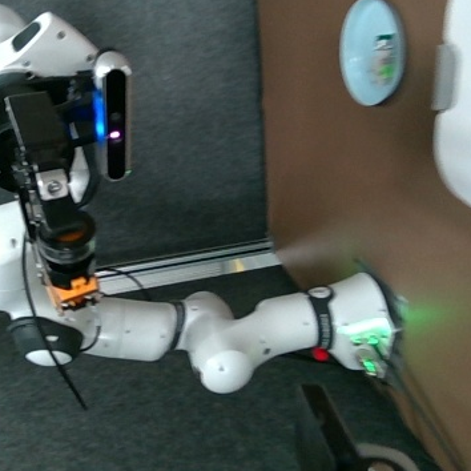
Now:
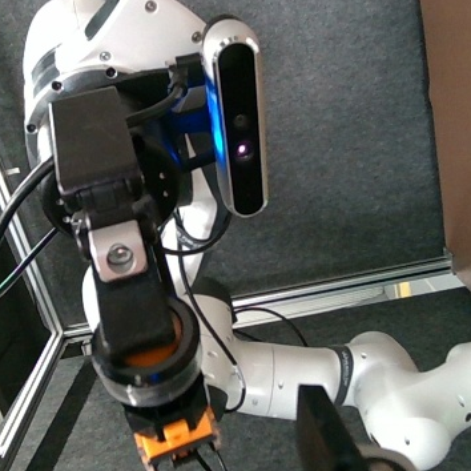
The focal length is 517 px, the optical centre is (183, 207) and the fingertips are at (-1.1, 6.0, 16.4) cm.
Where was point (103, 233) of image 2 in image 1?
[44, 174]
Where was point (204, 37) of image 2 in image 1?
[95, 61]
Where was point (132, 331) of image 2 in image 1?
[62, 223]
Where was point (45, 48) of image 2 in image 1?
out of view
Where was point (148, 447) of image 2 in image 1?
[61, 294]
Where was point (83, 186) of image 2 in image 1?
[34, 148]
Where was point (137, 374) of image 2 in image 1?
[64, 245]
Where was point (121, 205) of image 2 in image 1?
[55, 160]
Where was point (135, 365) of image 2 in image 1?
[63, 241]
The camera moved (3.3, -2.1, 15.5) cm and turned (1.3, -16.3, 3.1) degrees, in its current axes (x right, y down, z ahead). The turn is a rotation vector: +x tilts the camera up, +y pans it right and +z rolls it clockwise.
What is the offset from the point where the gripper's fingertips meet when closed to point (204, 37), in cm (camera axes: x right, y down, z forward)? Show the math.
Match in image 1: (95, 61)
Lens distortion: small
Without the rotation = (95, 61) rotated by (-1.3, 16.3, -3.1) degrees = (236, 76)
Shift in y = 76 - 37 = 39 px
Pixels from centre = 76 - 207 = -131 px
Depth = (focal length * move down - pixels from centre * move ahead) / shift = (517 * (-2.1) - (-131) * 15.5) / 39 = (-1085.7 - (-2030.5)) / 39 = 944.8 / 39 = 24.2 cm
Right of the camera = (x - centre x) * depth / focal length = (204 - 183) * 24.2 / 517 = 1.0 cm
Down from the camera = (y - centre y) * depth / focal length = (37 - 207) * 24.2 / 517 = -8.0 cm
From the fingertips = (right, down, depth) - fingertips = (1.0, -8.0, 24.2) - (-1.1, 6.0, 16.4) = (2.1, -14.0, 7.8) cm
Would closing now pinch that exact spot? no
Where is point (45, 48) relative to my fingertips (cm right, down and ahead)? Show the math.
Match in image 1: out of view, so can't triangulate
Estimated depth ≈ 35.0 cm
Right of the camera = (x - centre x) * depth / focal length = (45 - 183) * 35.0 / 517 = -9.3 cm
Down from the camera = (y - centre y) * depth / focal length = (48 - 207) * 35.0 / 517 = -10.8 cm
From the fingertips = (right, down, depth) - fingertips = (-9.3, -10.8, 35.0) - (-1.1, 6.0, 16.4) = (-8.2, -16.8, 18.6) cm
Would closing now pinch that exact spot? no
